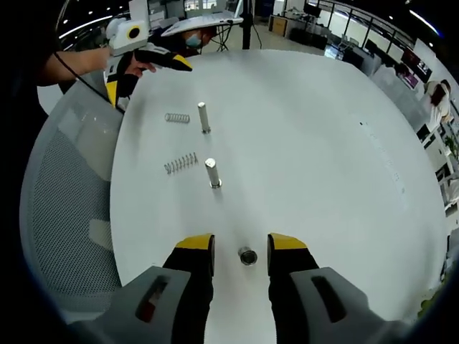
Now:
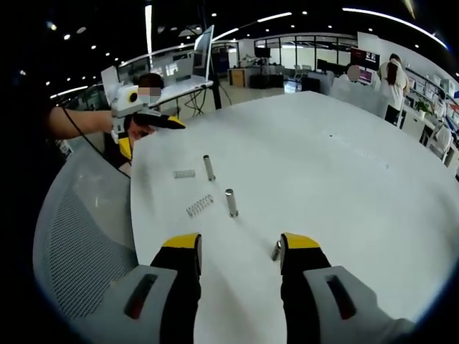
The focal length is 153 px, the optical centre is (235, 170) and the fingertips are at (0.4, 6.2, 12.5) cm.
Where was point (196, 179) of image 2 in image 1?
[188, 127]
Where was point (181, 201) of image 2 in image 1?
[165, 151]
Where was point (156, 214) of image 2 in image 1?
[138, 159]
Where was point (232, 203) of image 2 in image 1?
[214, 174]
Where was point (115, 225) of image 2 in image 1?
[101, 158]
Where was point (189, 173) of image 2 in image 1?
[183, 118]
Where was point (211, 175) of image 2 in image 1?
[206, 126]
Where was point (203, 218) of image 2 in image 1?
[181, 179]
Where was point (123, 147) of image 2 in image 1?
[108, 92]
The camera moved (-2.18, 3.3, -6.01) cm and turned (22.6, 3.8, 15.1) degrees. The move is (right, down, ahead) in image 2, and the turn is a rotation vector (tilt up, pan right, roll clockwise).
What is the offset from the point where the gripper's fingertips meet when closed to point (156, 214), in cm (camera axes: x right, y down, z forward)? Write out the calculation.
In image 1: (138, 159)
Lens distortion: large, but it mostly cancels out here
With the camera's turn undone = (138, 159) rotated by (-22.6, -3.8, -15.1) degrees = (123, 253)
Parallax in y = 253 - 214 = 39 px
Pixels from centre = 253 - 170 = 83 px
Depth = (focal length · move down - pixels from centre · move ahead) / parallax = (153 · 3.3 - 83 · (-6.01)) / 39 = (504.9 - (-498.83)) / 39 = 1003.73 / 39 = 25.7 cm
Right of the camera ≈ -15.3 cm
Down from the camera ≈ 8.6 cm
From the fingertips = (right, down, depth) - fingertips = (-15.3, 8.6, 25.7) - (0.4, 6.2, 12.5) = (-15.7, 2.4, 13.2) cm
Between the fingers? no
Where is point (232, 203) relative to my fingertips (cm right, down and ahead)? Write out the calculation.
In image 1: (214, 174)
Lens distortion: small
With the camera's turn undone = (214, 174) rotated by (-22.6, -3.8, -15.1) degrees = (211, 246)
Parallax in y = 246 - 203 = 43 px
Pixels from centre = 246 - 170 = 76 px
Depth = (focal length · move down - pixels from centre · move ahead) / parallax = (153 · 3.3 - 76 · (-6.01)) / 43 = (504.9 - (-456.76)) / 43 = 961.66 / 43 = 22.4 cm
Right of the camera ≈ -0.5 cm
Down from the camera ≈ 5.0 cm
From the fingertips = (right, down, depth) - fingertips = (-0.5, 5.0, 22.4) - (0.4, 6.2, 12.5) = (-0.9, -1.2, 9.9) cm
Between the fingers? no
